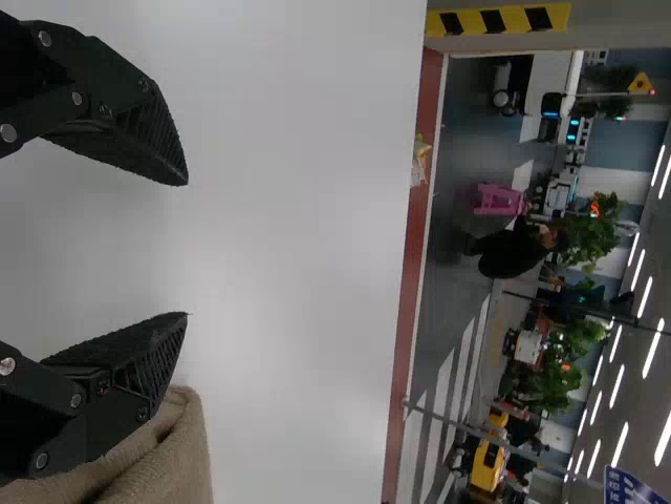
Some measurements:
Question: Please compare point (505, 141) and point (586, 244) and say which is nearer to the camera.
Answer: It's point (505, 141).

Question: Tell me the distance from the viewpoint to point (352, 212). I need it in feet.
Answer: The depth is 1.5 feet.

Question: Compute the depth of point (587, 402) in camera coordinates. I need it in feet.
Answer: The depth is 34.0 feet.

